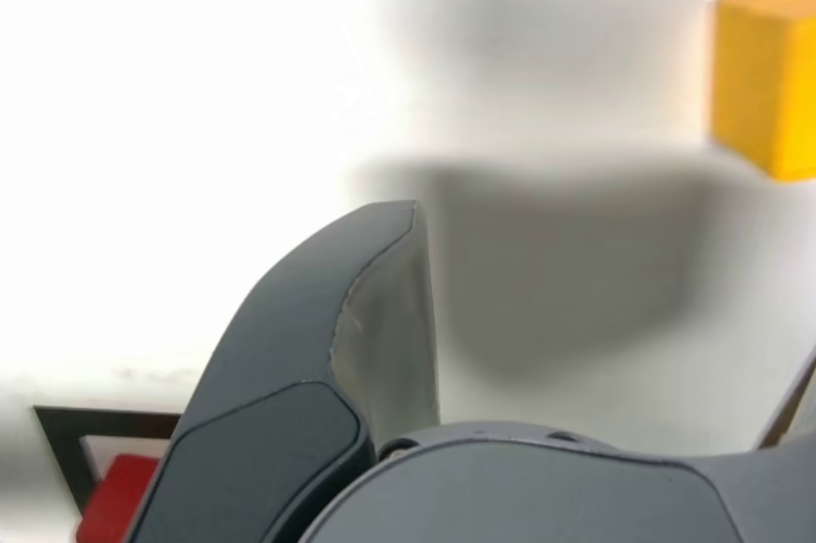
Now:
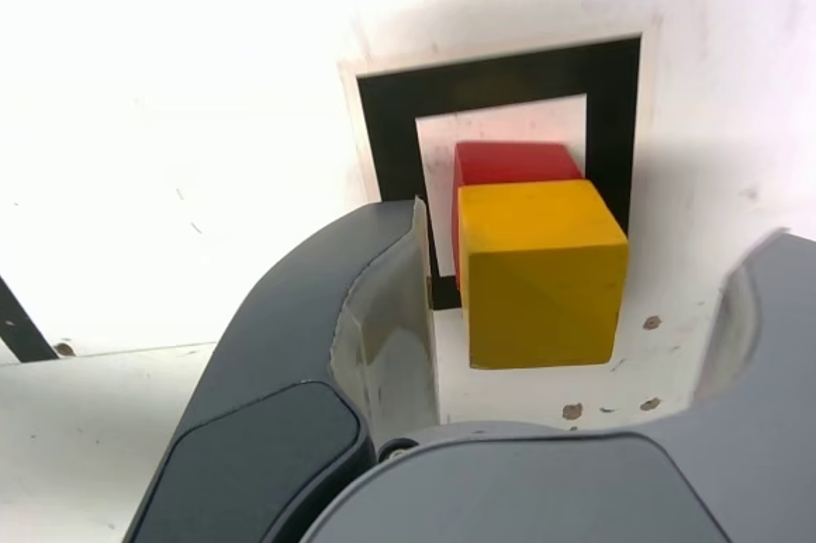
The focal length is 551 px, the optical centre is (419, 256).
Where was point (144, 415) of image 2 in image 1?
out of view
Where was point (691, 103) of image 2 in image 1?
hidden
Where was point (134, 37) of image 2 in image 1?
out of view
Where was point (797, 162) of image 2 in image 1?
hidden
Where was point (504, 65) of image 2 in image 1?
[149, 418]
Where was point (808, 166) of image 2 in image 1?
hidden
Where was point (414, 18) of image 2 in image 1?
[74, 382]
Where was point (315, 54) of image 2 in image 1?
out of view
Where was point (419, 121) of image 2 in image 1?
[86, 437]
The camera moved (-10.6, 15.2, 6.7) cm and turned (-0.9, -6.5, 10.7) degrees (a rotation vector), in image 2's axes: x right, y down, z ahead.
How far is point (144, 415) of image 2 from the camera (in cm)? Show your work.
In image 1: out of view, so can't triangulate
Estimated depth ≈ 28.3 cm
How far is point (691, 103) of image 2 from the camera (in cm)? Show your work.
In image 1: hidden, so can't triangulate
Estimated depth ≈ 19.5 cm
